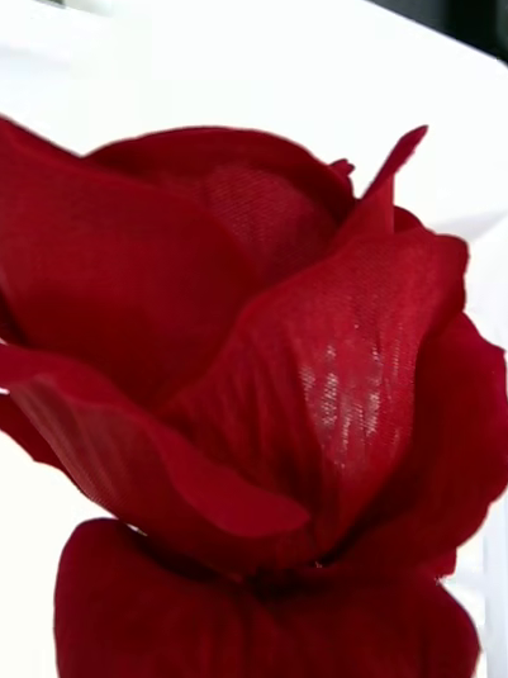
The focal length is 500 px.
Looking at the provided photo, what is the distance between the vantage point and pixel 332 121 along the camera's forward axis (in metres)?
0.307

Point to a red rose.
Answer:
(240,425)

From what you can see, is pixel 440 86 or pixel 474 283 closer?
pixel 474 283

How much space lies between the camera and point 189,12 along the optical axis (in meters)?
0.270

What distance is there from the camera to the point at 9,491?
21.3 centimetres

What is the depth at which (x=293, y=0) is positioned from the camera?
11.90 inches

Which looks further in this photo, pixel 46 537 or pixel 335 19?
pixel 335 19

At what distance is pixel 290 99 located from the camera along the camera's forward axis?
29.4 centimetres

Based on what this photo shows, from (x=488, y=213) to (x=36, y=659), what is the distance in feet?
0.939

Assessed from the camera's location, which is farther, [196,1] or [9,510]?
[196,1]

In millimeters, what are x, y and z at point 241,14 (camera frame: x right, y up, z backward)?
(-7, 191, -285)

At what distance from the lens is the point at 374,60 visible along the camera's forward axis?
329mm

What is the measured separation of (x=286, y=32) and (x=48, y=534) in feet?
1.004

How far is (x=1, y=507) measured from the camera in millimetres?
211

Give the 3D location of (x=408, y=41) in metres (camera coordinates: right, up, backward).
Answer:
(0.109, 0.210, -0.344)

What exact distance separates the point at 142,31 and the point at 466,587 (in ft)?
1.095

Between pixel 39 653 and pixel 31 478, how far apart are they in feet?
0.243

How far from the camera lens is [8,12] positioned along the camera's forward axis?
220 mm
